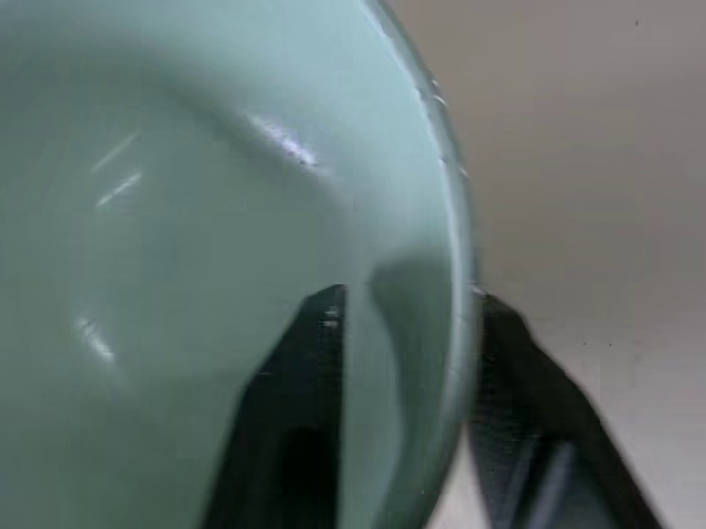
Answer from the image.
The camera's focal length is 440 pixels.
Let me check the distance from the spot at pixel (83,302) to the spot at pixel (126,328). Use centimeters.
1.6
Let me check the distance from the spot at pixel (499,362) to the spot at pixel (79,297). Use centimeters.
11.8
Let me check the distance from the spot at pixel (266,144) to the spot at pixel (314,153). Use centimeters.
1.4
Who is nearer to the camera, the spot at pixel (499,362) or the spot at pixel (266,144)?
spot at pixel (499,362)
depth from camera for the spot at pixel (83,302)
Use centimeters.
12.6
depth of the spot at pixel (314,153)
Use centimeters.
11.0
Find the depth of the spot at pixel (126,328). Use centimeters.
12.4
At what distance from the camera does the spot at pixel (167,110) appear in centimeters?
11.9
